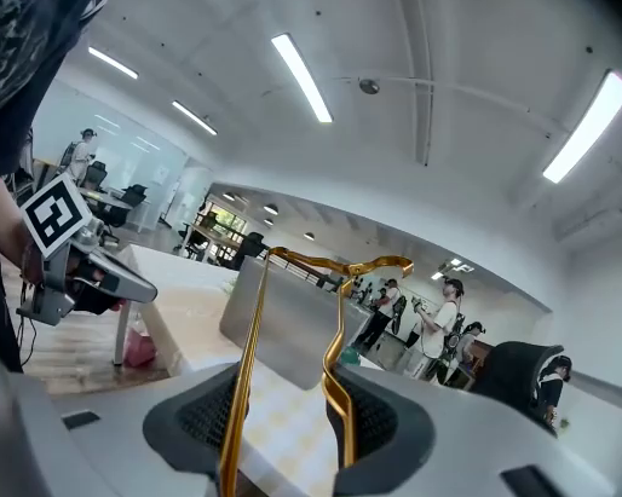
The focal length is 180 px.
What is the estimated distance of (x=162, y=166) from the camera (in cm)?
405.3

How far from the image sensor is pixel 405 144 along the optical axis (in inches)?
117.84

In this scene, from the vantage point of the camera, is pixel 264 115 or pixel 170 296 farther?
pixel 264 115

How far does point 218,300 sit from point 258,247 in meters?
2.786

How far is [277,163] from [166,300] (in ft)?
15.075

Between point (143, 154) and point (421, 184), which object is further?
point (143, 154)

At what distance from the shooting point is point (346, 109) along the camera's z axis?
2.900 meters

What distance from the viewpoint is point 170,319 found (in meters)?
0.389

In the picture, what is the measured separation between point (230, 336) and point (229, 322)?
0.044 m

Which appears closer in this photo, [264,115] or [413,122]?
[413,122]

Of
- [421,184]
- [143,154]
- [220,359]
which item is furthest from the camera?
[143,154]

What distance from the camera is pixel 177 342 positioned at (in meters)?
0.325

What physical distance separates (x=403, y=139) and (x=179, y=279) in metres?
3.766

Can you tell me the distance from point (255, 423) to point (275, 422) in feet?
0.143

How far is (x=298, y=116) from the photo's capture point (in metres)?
3.604

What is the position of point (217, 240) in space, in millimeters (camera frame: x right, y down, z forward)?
(-1753, -190, 3180)

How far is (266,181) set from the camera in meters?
4.473

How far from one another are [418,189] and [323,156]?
2041 millimetres

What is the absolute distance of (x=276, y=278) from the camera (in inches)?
17.61

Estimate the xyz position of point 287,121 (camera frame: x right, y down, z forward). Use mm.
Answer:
(-471, -2963, 3868)

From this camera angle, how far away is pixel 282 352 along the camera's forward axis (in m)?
0.425

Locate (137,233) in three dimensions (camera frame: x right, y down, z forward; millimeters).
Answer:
(-4043, -472, 3229)

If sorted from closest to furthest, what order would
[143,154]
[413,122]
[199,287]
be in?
[199,287] < [413,122] < [143,154]
